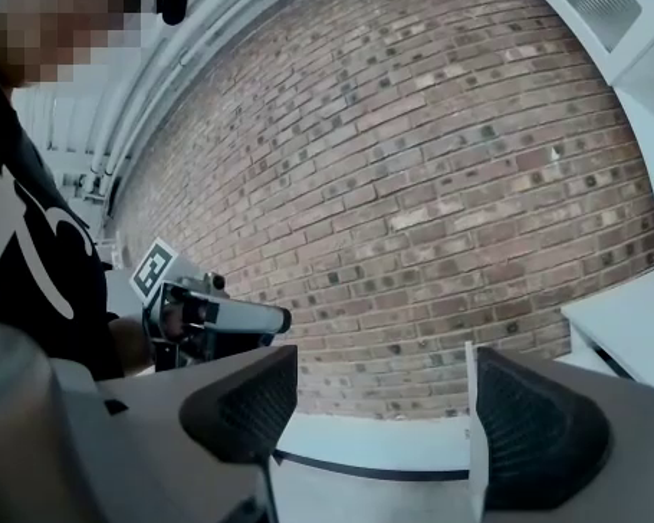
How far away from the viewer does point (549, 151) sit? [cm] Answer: approx. 35.9 cm
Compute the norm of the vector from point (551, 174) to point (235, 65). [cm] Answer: approx. 155.4 cm
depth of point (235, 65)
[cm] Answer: approx. 95.2 cm
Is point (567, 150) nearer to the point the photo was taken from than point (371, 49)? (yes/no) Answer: yes
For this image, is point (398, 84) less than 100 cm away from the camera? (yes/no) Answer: yes
